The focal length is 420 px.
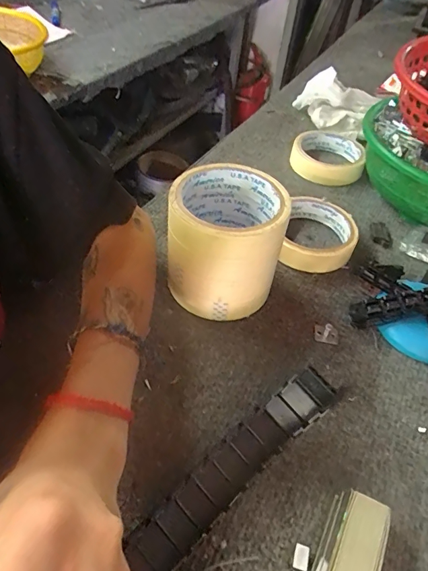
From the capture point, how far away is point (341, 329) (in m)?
0.357

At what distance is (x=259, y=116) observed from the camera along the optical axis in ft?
2.017

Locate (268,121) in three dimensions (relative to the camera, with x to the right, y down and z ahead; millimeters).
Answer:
(79, -236, 604)

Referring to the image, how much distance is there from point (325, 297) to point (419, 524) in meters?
0.186

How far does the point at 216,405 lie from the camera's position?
11.98 inches

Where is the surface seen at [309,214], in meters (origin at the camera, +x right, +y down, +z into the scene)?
(0.104, -0.077, 0.453)

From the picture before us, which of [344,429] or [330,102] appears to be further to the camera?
[330,102]

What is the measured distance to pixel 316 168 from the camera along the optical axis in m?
0.498

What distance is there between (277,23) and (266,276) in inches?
55.81

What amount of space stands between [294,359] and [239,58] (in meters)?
1.522

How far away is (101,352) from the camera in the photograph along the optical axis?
0.240 metres

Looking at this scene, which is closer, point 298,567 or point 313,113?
point 298,567

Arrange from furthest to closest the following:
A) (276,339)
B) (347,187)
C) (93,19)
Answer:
(93,19) > (347,187) > (276,339)

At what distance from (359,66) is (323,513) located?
0.792 metres

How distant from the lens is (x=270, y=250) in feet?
1.025

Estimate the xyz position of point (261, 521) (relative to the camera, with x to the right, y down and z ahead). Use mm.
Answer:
(29, 143, 254)

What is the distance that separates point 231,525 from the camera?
25.1cm

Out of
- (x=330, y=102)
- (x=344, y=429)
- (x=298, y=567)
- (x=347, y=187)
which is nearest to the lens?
(x=298, y=567)

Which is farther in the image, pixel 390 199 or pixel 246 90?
pixel 246 90

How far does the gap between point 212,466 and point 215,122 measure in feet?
5.873

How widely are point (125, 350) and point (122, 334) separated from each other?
1.0 cm

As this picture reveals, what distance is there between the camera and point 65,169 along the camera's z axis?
0.287m

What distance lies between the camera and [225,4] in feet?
4.128
